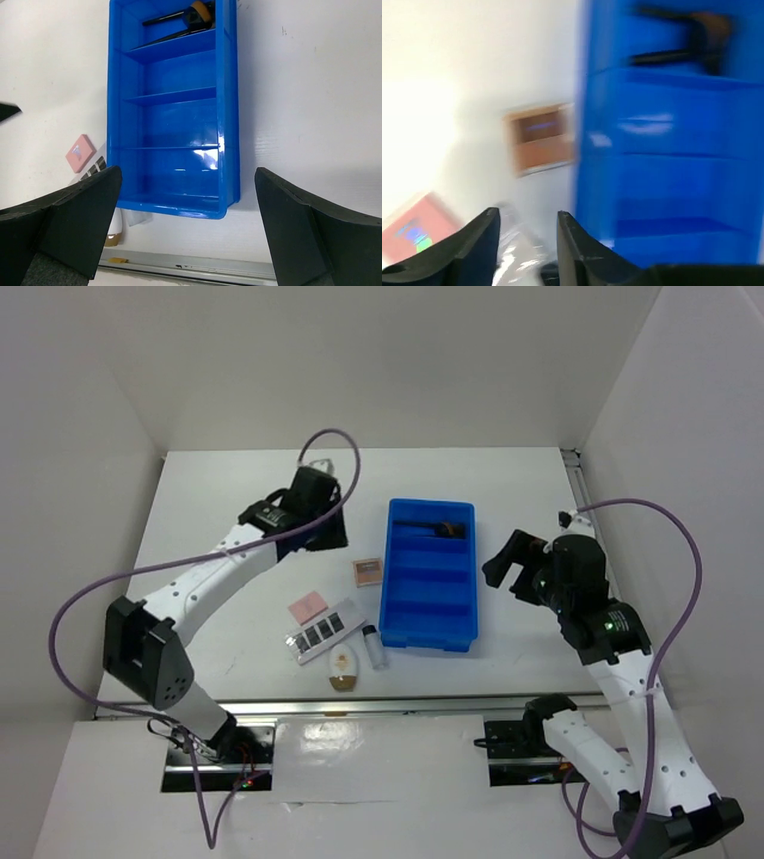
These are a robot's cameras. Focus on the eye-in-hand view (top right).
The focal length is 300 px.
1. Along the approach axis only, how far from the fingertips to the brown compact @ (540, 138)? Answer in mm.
154 millimeters
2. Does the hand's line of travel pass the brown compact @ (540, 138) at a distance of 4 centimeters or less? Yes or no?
no
